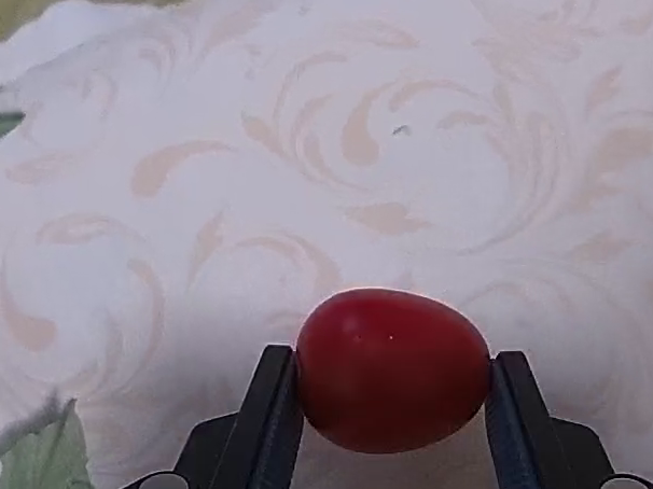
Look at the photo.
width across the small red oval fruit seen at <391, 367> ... 32 millimetres
